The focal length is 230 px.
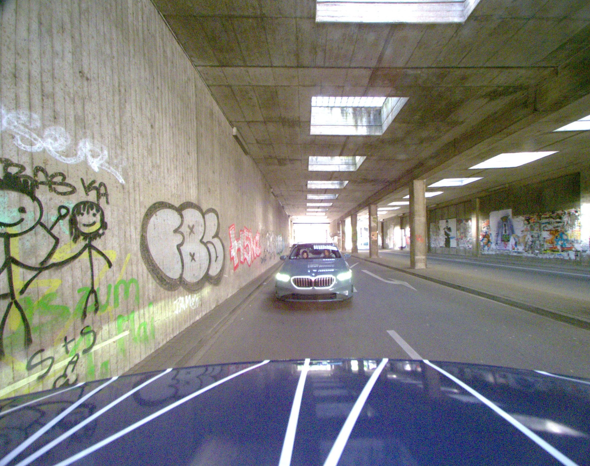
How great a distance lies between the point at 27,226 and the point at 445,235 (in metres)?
25.6

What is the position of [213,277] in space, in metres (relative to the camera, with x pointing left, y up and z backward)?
(1.85, -1.03, -5.33)

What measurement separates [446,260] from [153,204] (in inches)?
744

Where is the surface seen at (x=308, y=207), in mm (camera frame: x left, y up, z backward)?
(-1375, 2447, -22913)

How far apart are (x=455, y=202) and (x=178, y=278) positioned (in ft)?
74.2

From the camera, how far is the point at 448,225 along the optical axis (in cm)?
2075

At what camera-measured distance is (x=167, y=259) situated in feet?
12.0

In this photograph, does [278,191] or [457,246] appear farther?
[457,246]

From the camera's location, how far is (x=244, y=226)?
8.25 m

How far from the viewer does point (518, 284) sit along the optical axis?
24.1 feet

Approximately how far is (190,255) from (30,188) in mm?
2545

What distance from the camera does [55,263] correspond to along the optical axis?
2.09 m

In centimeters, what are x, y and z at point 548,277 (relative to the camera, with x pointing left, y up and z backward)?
(-1021, -177, -861)

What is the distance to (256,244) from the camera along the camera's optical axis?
10.1 meters

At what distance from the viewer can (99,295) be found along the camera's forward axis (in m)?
2.47

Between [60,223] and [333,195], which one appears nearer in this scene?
[60,223]

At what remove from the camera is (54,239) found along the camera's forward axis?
2.08m

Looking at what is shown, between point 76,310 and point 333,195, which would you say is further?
point 333,195

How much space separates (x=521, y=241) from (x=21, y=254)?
19814 millimetres

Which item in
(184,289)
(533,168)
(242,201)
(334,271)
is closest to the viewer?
(184,289)

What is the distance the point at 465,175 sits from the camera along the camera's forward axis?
458 inches

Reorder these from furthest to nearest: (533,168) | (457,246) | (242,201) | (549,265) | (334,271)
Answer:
(457,246), (549,265), (533,168), (242,201), (334,271)

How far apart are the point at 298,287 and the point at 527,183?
643 inches
